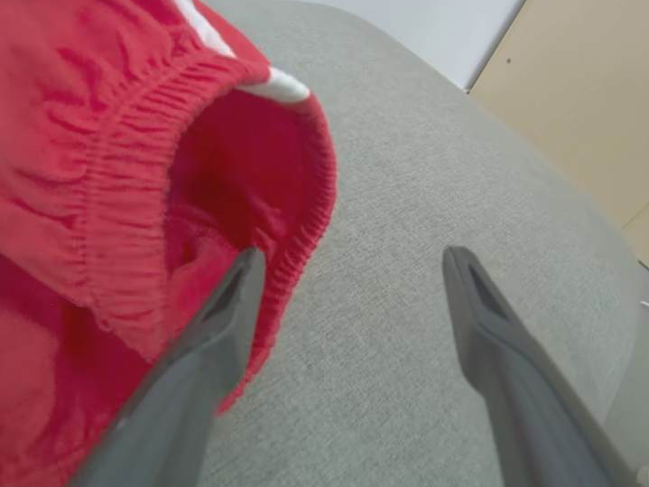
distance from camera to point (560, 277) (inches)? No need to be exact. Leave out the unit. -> 13
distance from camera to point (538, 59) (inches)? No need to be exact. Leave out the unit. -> 43
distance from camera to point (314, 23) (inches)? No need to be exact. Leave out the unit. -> 18
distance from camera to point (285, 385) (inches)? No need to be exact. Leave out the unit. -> 7
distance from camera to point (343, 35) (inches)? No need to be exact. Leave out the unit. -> 19
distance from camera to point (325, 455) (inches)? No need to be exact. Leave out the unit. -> 6
